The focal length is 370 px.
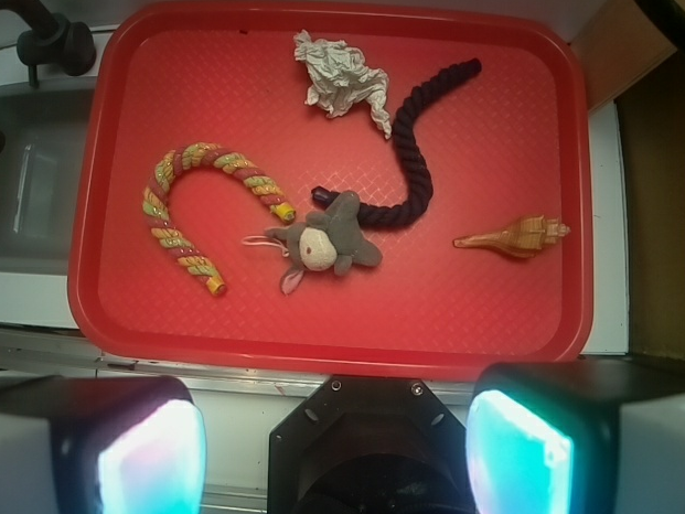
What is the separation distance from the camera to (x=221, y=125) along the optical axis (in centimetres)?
30.5

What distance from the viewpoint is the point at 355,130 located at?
310mm

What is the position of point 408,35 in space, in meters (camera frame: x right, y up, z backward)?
(0.059, 0.197, -0.320)

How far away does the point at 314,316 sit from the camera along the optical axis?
291 mm

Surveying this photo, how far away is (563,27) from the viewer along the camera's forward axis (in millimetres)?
313

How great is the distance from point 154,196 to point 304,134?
13.5cm

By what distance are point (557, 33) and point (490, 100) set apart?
0.097m

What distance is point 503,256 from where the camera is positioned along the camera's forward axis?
0.303 metres

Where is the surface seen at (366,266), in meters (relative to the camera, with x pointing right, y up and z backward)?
(0.020, -0.007, -0.294)

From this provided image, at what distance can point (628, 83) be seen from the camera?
266mm

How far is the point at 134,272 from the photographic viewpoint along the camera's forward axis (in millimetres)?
288

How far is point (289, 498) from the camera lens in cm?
25.7

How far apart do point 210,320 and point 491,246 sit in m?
0.235

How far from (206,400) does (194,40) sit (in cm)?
31.3

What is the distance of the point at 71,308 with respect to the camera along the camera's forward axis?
0.884 ft

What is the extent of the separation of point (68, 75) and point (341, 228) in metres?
0.294

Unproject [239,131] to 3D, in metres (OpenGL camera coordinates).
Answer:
(-0.087, 0.107, -0.305)

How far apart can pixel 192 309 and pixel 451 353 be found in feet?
0.695
